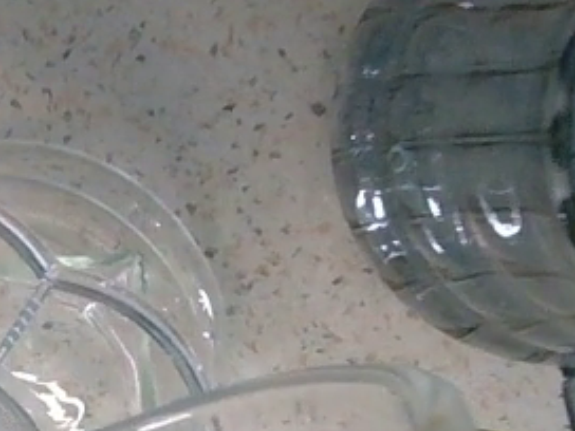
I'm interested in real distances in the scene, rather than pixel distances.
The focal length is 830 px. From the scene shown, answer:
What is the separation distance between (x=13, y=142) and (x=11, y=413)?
7.0 cm

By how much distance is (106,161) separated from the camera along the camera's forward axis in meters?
0.211

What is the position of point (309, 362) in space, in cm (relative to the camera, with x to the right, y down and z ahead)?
(0.5, 3.8, 22.4)

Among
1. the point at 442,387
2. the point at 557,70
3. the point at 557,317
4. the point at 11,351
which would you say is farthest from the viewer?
the point at 442,387

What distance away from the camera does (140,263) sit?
0.214 meters

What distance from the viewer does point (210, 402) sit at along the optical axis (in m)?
0.215

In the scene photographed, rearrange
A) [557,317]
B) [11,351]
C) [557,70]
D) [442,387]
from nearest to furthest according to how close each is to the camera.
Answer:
[557,70] < [557,317] < [11,351] < [442,387]

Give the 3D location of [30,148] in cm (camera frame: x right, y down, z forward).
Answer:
(-6.6, -1.7, 20.8)

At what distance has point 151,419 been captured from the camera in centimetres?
21.0

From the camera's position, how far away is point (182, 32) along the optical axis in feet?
0.690

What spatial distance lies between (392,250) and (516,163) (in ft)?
0.184

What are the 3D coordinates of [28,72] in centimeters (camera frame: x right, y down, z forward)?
(-6.7, -3.7, 20.6)

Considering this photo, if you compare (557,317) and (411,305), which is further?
(411,305)

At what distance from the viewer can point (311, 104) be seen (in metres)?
0.217

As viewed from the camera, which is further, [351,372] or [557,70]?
[351,372]

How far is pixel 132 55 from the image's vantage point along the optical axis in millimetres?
209

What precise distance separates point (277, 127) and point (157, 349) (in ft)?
0.214

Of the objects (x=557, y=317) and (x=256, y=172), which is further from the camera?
(x=256, y=172)

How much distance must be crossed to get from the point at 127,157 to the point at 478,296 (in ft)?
0.300

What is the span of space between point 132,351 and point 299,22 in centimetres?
9.5

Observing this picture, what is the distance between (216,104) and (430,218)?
0.066m

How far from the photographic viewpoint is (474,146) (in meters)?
0.158

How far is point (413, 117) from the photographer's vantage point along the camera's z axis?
0.574 feet
